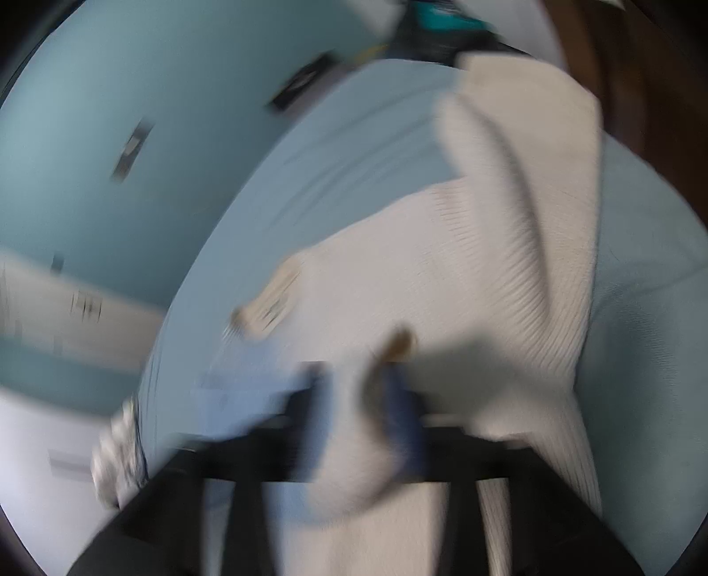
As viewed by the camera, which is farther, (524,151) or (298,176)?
(298,176)

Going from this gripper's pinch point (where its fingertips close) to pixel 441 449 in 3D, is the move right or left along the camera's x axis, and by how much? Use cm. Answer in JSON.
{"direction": "right", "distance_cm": 2.2}

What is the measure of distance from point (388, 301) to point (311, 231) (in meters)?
0.171

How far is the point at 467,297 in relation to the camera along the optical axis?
22.0 cm

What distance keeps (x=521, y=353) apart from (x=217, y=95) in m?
1.570

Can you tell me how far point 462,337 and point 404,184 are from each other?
0.185 meters

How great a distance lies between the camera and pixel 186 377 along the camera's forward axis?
20.65 inches

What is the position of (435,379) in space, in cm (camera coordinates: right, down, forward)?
(6.5, 6.4, 22.0)

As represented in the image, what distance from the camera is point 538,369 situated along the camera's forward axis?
16.8cm

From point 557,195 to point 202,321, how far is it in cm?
64.9

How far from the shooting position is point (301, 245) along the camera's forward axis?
0.373m

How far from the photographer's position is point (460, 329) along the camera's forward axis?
0.714 feet

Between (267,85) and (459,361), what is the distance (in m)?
1.537

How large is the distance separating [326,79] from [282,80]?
0.232 m

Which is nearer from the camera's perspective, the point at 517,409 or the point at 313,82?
the point at 517,409

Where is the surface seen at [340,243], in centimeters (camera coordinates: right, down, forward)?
(-2.3, -7.5, 32.7)

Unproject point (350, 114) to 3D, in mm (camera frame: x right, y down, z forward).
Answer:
(-16, -358, 422)

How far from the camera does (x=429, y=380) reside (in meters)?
0.223

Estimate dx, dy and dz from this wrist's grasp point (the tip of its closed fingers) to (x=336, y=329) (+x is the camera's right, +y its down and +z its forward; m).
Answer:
(-0.026, -0.009, 0.165)

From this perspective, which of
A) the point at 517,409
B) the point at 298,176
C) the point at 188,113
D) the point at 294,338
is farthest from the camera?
the point at 188,113

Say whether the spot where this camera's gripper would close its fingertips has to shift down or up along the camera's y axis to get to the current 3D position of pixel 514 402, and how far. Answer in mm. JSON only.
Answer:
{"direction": "down", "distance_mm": 35}

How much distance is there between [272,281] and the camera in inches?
15.39

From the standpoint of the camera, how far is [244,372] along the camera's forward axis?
370 mm

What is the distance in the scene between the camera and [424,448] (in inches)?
2.61

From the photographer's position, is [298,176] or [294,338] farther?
[298,176]

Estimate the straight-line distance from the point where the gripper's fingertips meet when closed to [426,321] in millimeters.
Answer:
126

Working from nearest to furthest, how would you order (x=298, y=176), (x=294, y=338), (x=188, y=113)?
(x=294, y=338), (x=298, y=176), (x=188, y=113)
